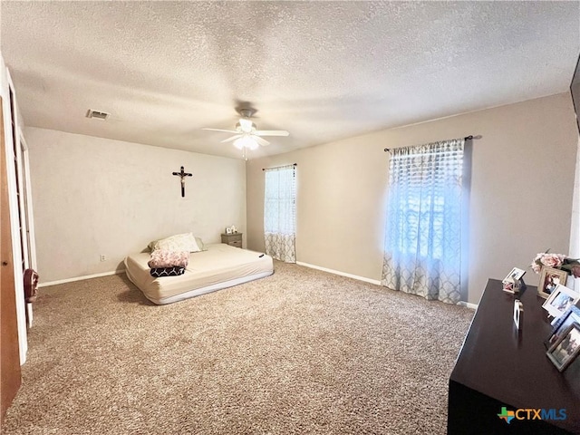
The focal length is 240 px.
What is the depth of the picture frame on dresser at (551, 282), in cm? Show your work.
Endpoints: (545, 266), (545, 299)
Physical span ≈ 21.2 cm
Span in pixels = 299 - 266 = 33 px
Depth = focal length · physical span / span in pixels = 240 · 21.2 / 33 = 154.2 cm
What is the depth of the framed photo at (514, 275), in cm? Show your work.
Endpoints: (516, 267), (504, 282)
Physical span ≈ 14.2 cm
Span in pixels = √((516 - 504)² + (282 - 267)²) = 19 px
Depth = focal length · physical span / span in pixels = 240 · 14.2 / 19 = 179.4 cm
